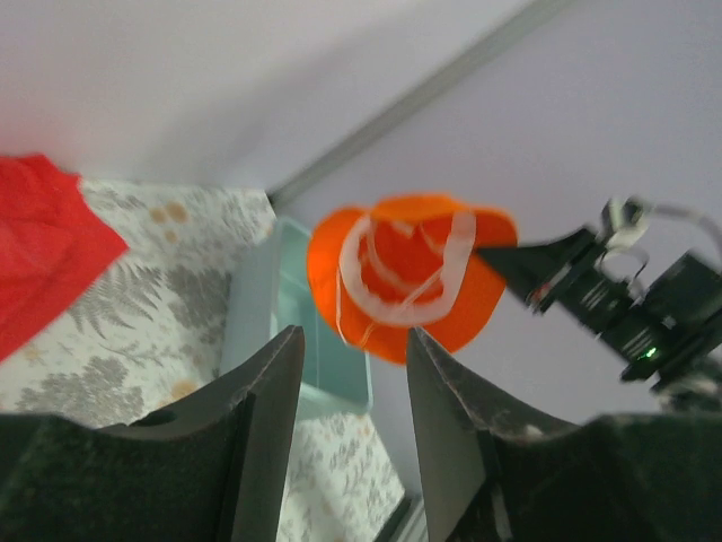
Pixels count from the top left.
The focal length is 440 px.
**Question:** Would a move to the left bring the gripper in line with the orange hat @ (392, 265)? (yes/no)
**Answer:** No.

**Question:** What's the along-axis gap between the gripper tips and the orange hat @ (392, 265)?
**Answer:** For the fingertips to be even with the orange hat @ (392, 265), the arm must advance 27.6 cm.

